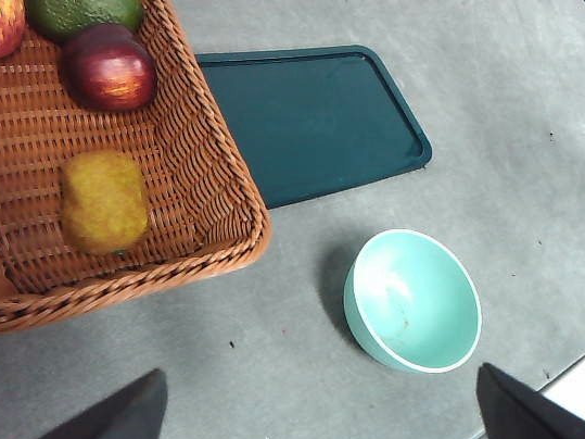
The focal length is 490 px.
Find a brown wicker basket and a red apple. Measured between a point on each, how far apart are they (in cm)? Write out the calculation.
Brown wicker basket: pixel (208, 214), depth ≈ 37.3 cm
Red apple: pixel (106, 65), depth ≈ 34.4 cm
Offset across the image ≈ 11.9 cm
Depth offset = 37.3 - 34.4 = 2.9 cm
Straight-line distance = sqrt(offset across the image^2 + depth offset^2) = sqrt(11.9^2 + 2.9^2) = 12.2 cm
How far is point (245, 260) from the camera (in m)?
0.33
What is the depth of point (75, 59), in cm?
34.6
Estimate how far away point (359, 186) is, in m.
0.49
